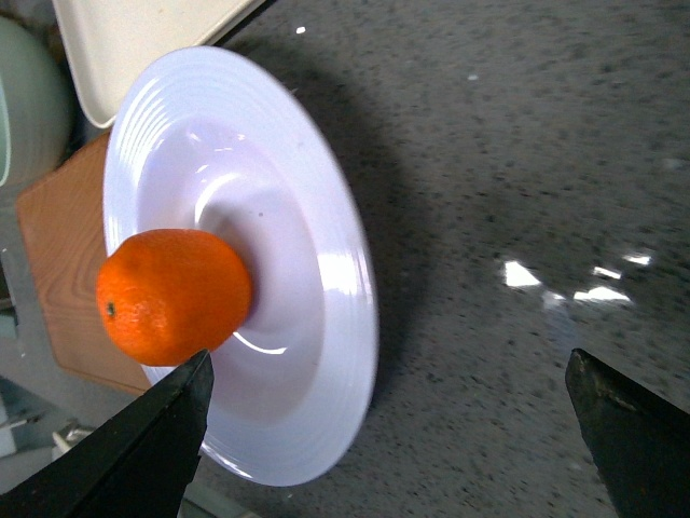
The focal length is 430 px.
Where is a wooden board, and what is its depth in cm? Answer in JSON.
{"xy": [60, 207], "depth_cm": 38.7}
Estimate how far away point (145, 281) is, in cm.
19.3
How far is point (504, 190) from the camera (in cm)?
14.8
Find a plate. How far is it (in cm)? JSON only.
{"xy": [217, 151], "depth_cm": 21.9}
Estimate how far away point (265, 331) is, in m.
0.238
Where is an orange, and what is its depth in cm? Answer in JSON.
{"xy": [174, 290], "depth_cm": 19.5}
